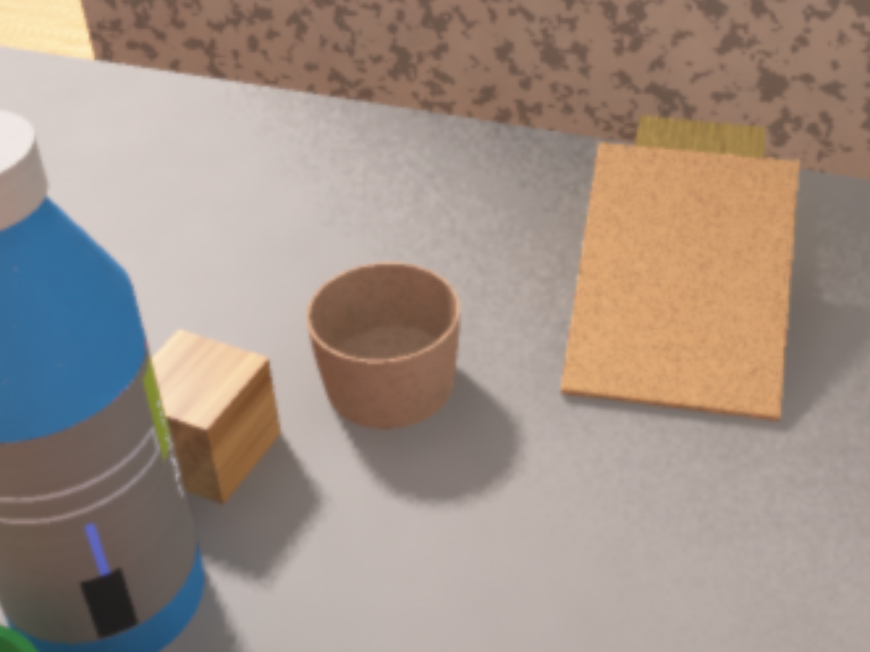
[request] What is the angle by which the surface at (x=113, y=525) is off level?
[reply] 90°
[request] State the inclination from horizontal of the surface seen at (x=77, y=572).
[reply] 90°
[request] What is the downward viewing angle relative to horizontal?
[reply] 41°
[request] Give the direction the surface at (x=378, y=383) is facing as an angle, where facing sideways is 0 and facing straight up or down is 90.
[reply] 4°
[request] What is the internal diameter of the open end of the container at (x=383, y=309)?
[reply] 4.7 cm
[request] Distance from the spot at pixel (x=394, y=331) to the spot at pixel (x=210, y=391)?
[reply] 7.9 cm
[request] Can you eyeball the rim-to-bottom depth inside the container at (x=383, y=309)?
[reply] 2.6 cm
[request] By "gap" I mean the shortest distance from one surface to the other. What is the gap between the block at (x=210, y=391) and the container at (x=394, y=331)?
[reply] 1.6 cm
